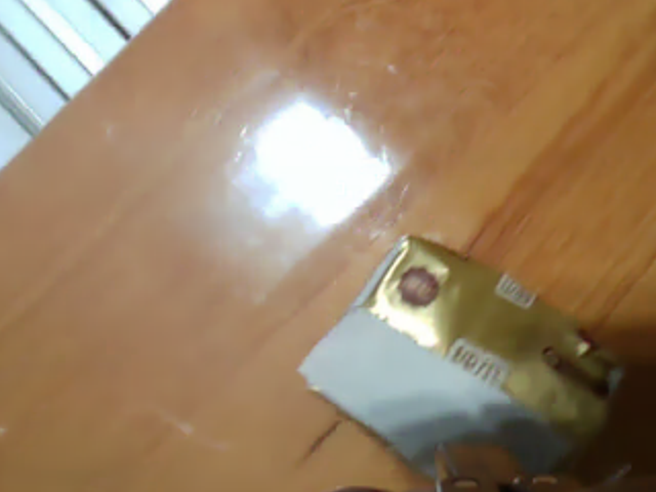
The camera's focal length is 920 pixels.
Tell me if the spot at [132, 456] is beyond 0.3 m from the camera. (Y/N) Y.
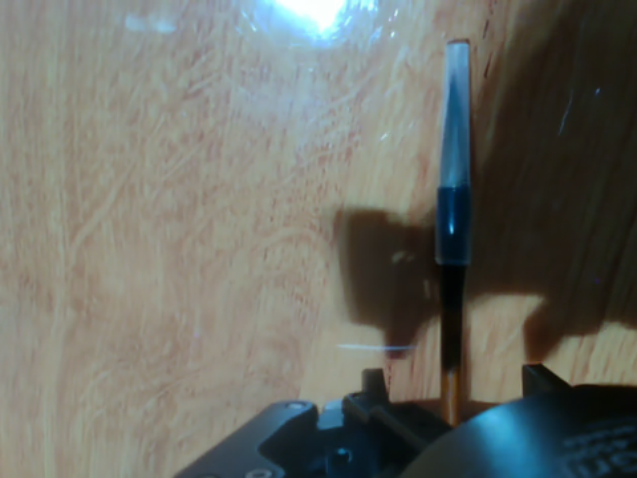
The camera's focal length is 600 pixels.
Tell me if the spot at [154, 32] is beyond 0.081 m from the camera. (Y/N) Y.
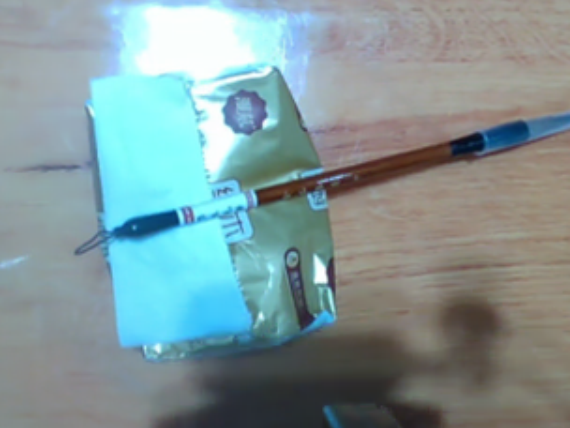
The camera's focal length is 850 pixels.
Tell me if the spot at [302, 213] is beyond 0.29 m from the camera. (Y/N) Y.
